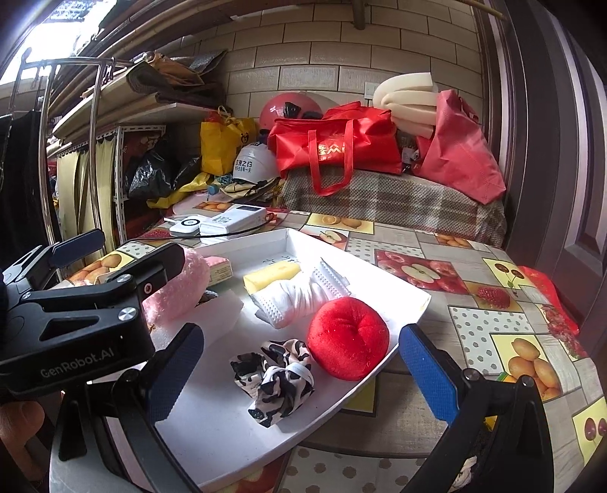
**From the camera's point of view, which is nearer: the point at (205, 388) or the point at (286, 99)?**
the point at (205, 388)

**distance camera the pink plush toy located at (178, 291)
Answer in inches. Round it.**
6 inches

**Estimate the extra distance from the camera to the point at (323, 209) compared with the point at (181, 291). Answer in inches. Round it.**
22 inches

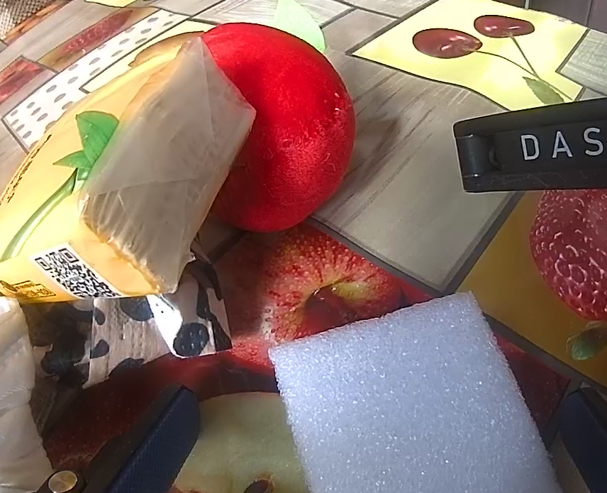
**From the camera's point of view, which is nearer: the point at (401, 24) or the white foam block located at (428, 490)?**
the white foam block located at (428, 490)

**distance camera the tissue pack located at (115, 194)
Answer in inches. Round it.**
3 inches

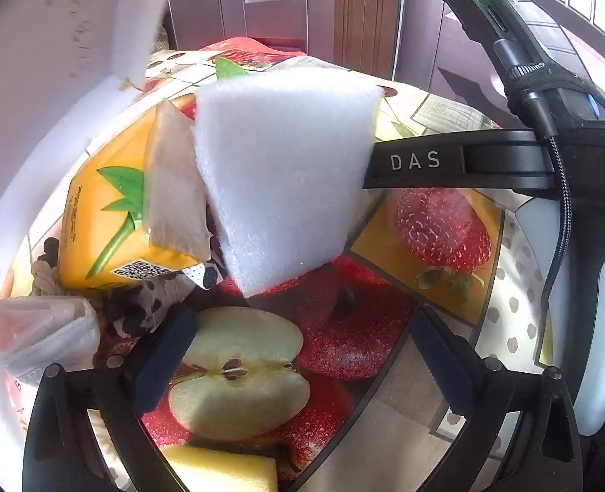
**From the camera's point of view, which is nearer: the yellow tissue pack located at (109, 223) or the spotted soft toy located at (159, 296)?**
the yellow tissue pack

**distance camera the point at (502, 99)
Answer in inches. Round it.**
13 inches

